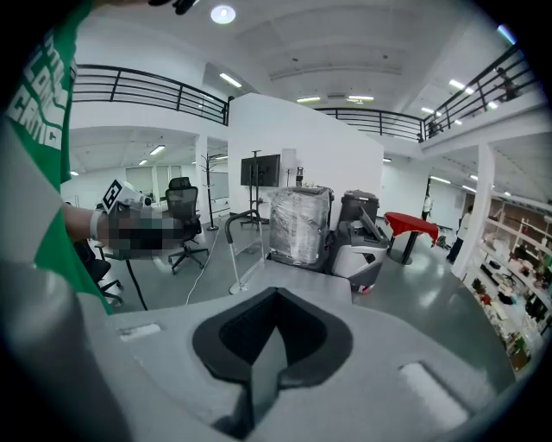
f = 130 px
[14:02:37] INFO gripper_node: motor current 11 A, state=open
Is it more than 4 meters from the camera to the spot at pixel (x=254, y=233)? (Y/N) N
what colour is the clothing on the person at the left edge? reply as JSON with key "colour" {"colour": "green"}
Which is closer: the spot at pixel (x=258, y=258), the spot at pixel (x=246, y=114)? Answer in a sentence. Comparing how far the spot at pixel (x=258, y=258) and the spot at pixel (x=246, y=114) are from the camera, the nearer is the spot at pixel (x=258, y=258).
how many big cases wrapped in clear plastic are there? There is one plastic-wrapped case.
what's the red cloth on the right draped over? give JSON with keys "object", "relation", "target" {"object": "red cloth", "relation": "on", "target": "table"}
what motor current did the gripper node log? 11 A
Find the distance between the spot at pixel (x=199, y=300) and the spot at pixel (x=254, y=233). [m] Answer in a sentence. The distance from the spot at pixel (x=199, y=300) to the spot at pixel (x=254, y=233) is 1.90 meters.
